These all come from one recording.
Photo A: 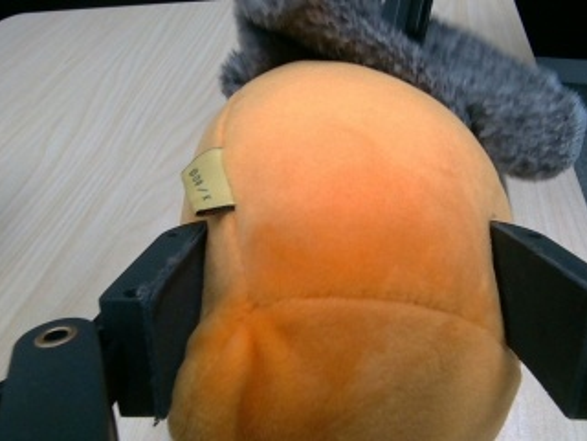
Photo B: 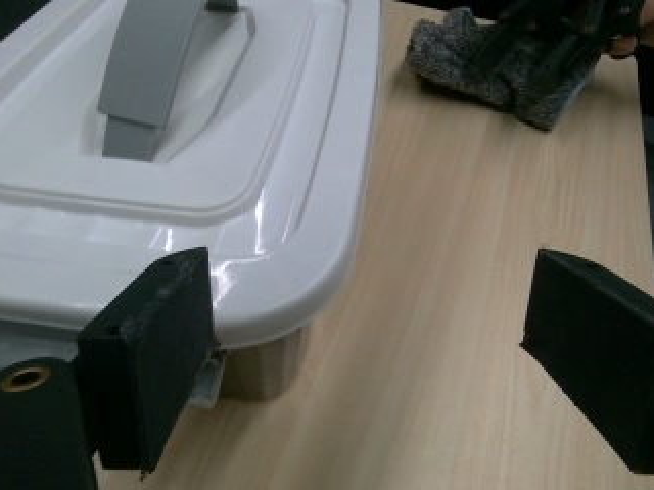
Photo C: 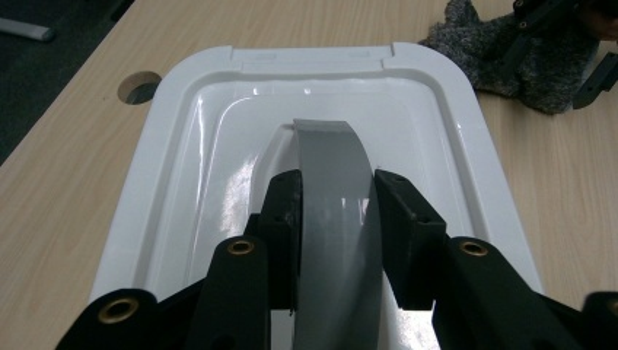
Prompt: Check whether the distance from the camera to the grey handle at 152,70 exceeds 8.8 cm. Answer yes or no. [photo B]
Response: Yes

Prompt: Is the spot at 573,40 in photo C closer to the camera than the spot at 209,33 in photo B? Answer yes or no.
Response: No

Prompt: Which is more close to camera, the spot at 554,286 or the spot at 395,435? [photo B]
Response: spot at 554,286

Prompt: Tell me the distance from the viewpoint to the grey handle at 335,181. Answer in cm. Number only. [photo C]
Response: 9.2

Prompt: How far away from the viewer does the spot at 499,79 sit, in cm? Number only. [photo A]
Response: 16.3

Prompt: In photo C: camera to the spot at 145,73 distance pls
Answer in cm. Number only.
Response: 36.1

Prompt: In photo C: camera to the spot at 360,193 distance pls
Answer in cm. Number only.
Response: 9.2

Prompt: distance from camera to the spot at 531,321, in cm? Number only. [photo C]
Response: 4.8

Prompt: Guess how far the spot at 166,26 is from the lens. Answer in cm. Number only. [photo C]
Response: 39.7

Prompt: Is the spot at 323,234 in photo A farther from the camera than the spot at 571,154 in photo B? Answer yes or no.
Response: No

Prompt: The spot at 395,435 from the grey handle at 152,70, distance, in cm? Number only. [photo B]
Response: 20.1

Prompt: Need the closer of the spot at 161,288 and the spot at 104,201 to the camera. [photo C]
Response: spot at 161,288

